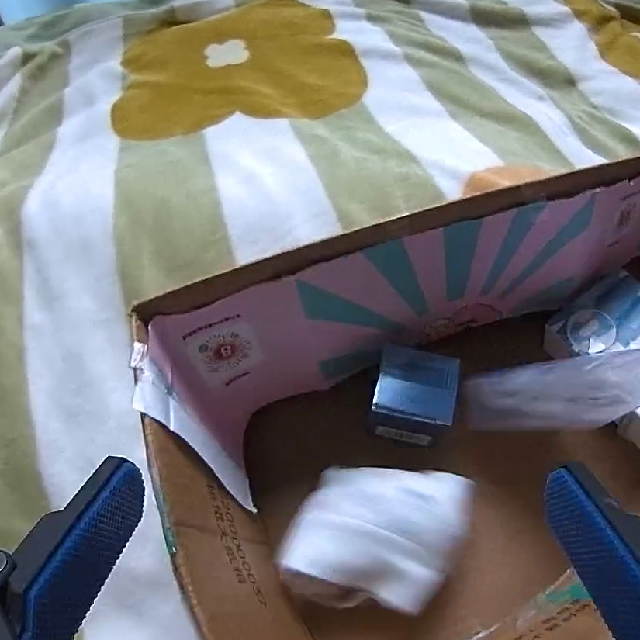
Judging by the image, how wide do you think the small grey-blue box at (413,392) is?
Approximately 3.8 centimetres.

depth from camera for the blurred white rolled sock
17.2 centimetres from the camera.

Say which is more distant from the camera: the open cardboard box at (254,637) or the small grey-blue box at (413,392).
Farther: the small grey-blue box

